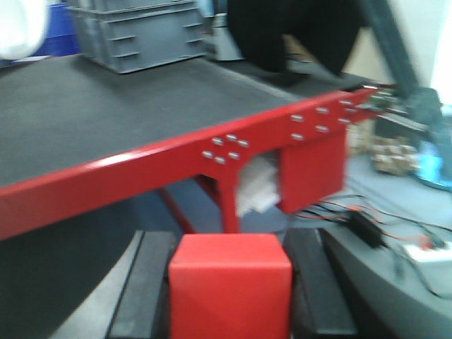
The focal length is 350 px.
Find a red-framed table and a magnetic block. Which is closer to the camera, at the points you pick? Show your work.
Red-framed table: at (142, 166), depth ≈ 78.8 cm
Magnetic block: at (229, 286), depth ≈ 9.5 cm
Depths: 9.5 < 78.8
Closer to the camera: magnetic block
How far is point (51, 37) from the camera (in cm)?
183.7
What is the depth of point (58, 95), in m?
1.228
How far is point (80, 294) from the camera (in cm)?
147.7
